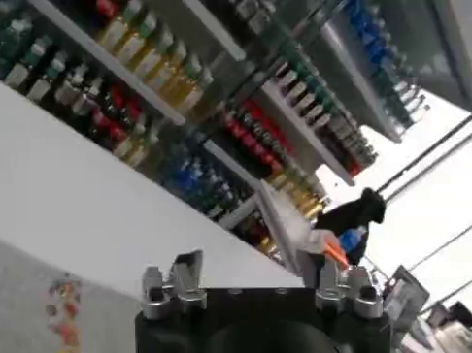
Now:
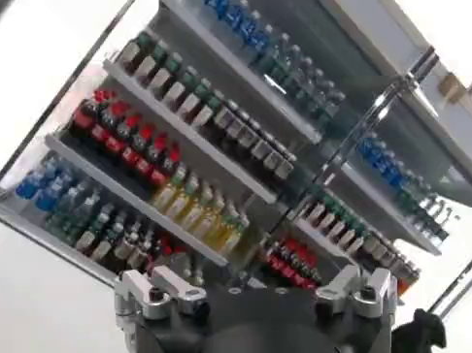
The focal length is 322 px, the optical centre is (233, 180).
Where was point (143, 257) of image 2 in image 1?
[90, 105]
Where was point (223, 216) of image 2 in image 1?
[185, 69]
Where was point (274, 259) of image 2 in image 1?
[236, 125]
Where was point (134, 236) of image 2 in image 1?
[78, 79]
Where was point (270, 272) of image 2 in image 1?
[229, 138]
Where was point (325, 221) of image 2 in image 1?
[295, 91]
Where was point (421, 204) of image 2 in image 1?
[397, 87]
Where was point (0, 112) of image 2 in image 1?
out of view
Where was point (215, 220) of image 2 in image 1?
[174, 72]
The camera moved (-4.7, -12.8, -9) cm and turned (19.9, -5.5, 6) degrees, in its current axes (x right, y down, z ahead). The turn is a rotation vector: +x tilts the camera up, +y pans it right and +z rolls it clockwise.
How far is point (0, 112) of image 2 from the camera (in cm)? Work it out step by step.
In image 1: out of view, so can't triangulate
Estimated depth: about 169.5 cm
